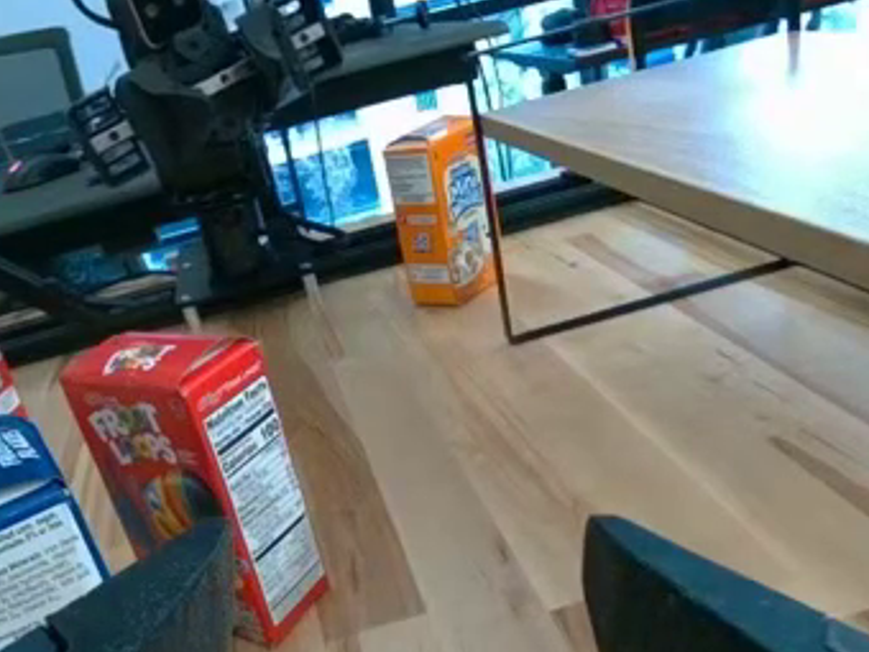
The z-distance from the camera to the blue cereal box at <21, 563> is 9.3 in.
A straight line from the orange box at <435, 177> to the red box at <167, 395> would be 13.9 in long.
Measured along its longest side, the orange box at <435, 177> is about 5.1 in.
